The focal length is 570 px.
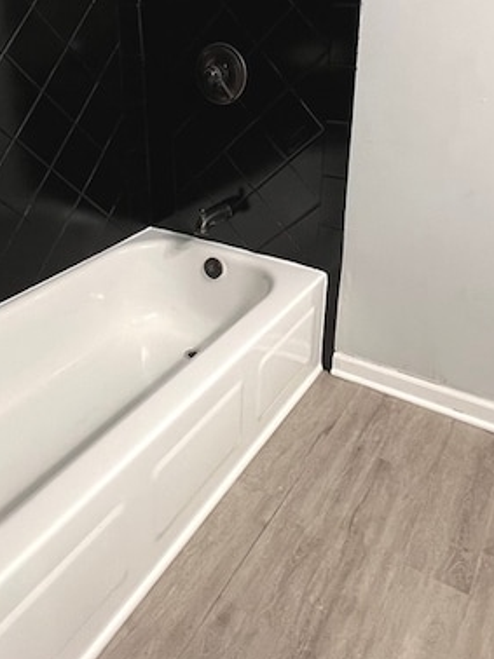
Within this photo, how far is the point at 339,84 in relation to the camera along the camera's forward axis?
1.67m

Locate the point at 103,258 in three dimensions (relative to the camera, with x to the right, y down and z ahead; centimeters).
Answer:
(-55, -28, 212)

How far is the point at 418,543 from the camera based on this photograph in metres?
1.64

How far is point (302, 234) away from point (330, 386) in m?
0.55

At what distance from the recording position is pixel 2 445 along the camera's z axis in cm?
173

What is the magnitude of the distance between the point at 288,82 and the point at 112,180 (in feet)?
2.51

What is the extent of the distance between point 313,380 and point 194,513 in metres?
0.70

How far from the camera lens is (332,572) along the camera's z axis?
1.56 m

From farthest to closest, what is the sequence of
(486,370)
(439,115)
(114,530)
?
1. (486,370)
2. (439,115)
3. (114,530)

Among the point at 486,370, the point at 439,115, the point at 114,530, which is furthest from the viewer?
the point at 486,370

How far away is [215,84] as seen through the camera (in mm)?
1835

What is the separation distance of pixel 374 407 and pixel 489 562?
1.88ft

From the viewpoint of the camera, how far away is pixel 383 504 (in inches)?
68.0

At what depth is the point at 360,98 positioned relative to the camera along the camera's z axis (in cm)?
166

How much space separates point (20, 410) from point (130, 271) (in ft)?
2.21

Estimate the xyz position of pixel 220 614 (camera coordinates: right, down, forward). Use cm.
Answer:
(-7, 62, 146)

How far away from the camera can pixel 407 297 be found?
192 centimetres

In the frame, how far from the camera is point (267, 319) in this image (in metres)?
1.74

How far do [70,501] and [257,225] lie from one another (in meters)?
1.20

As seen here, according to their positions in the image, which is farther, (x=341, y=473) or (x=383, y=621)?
(x=341, y=473)

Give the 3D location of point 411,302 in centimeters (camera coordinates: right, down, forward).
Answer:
(52, -11, 192)

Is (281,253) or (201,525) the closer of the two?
(201,525)
